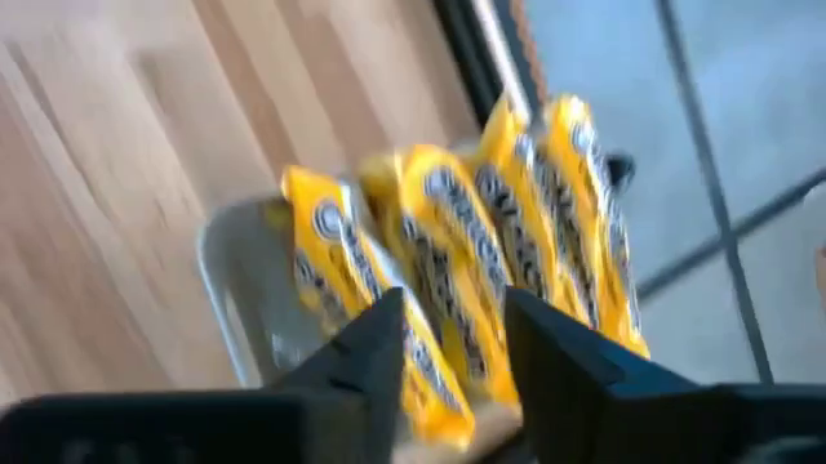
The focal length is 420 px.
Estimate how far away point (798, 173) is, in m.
1.482
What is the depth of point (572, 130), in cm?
19.3
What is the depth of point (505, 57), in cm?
28.7
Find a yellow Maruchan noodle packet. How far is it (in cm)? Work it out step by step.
Location: (440, 233)
Opposite edges: (403, 154), (517, 404)
Size in pixels = √((517 - 403)² + (404 - 154)²) = 275 px
Physical size ≈ 12.5 cm
Depth = focal length · physical size / size in pixels = 420 · 12.5 / 275 = 19.1 cm
